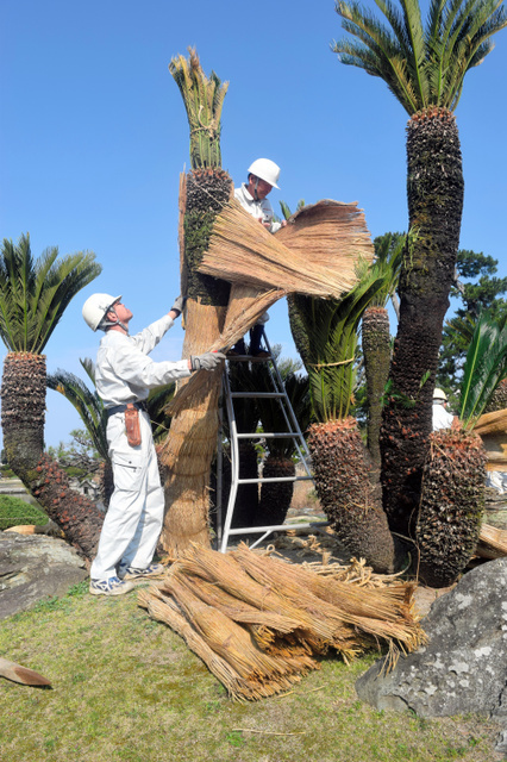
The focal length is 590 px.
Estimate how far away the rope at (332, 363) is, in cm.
468.4
